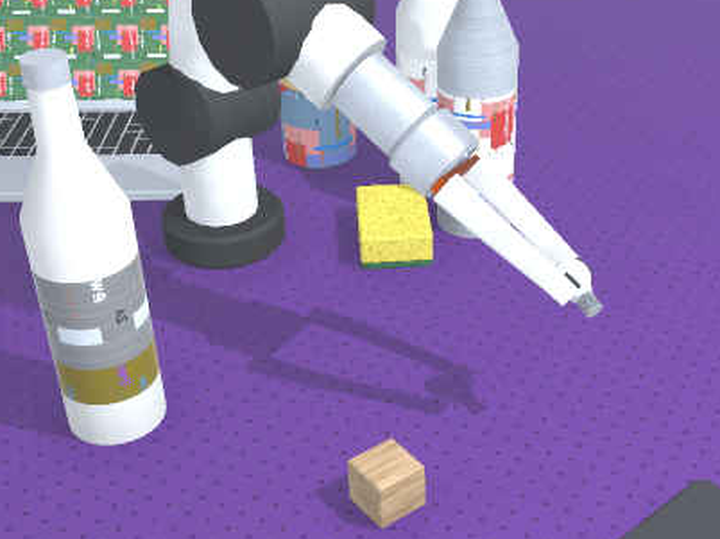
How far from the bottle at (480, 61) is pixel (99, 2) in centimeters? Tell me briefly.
My estimate is 56.8 centimetres.
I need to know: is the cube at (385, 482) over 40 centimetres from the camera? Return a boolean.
True
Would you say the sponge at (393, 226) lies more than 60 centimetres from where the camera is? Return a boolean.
True
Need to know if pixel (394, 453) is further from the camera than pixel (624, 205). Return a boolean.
False
